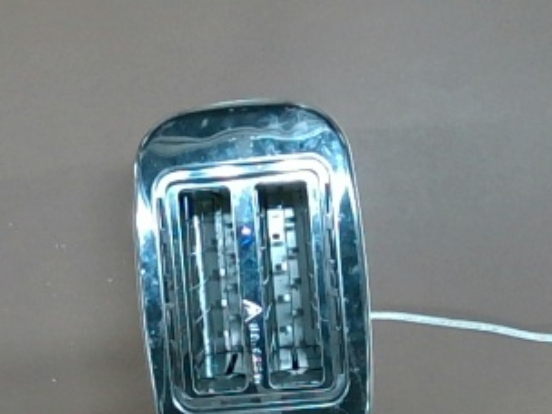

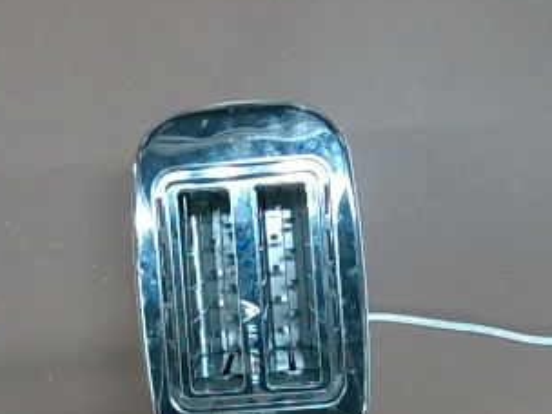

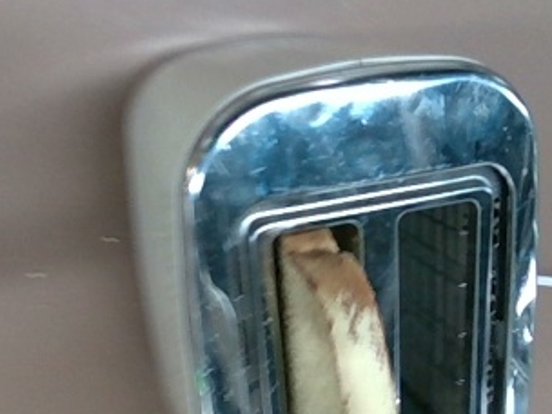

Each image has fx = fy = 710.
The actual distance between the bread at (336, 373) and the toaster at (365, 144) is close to 8.7 cm.
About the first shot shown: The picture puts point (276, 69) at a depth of 66.4 cm.
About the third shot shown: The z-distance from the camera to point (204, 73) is 36.3 cm.
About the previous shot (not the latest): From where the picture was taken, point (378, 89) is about 66.4 cm away.
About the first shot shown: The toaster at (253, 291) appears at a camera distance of 47.2 cm.
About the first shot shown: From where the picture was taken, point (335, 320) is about 47.7 cm away.
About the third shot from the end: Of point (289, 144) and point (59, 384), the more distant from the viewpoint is point (59, 384).
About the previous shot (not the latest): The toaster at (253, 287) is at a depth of 47.2 cm.
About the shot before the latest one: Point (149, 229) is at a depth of 47.9 cm.
